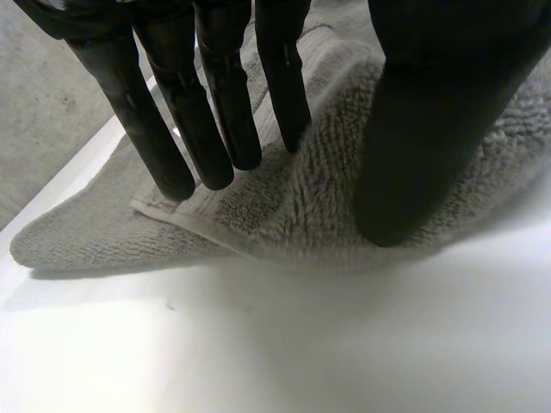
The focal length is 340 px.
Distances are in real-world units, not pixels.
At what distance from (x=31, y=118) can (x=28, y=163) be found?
81 mm

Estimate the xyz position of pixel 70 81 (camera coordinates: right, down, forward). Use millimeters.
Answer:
(-398, -247, 646)

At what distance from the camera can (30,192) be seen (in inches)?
22.46

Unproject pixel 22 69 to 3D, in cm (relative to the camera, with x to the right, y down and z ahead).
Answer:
(-44.2, -24.4, 58.4)

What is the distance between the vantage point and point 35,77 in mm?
598

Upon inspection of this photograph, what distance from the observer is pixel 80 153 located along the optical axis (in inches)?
24.50

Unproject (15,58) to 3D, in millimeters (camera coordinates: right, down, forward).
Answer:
(-449, -260, 578)

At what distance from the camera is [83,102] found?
0.662 metres

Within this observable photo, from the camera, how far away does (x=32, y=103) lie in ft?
1.934

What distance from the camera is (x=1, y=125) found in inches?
21.61

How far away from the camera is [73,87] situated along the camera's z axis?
25.61 inches

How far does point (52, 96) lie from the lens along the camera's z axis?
61.7 cm

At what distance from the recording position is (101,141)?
61.4cm
